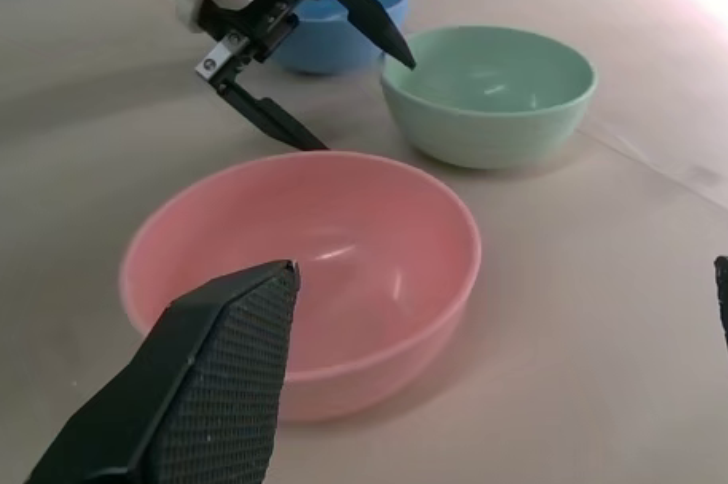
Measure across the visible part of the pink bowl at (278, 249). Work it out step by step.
Real size ≈ 12.5 cm
Edge pixels: (183, 191), (441, 349)
Size in the image = sqrt((441 - 183)^2 + (349 - 191)^2) = 303 px
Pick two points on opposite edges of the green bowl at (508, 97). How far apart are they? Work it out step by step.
Real size ≈ 11.6 cm
Edge pixels: (386, 97), (590, 97)
Size in the image = 590 - 386 = 204 px
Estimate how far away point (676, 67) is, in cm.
52.3
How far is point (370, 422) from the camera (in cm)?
23.0
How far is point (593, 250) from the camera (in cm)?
32.3
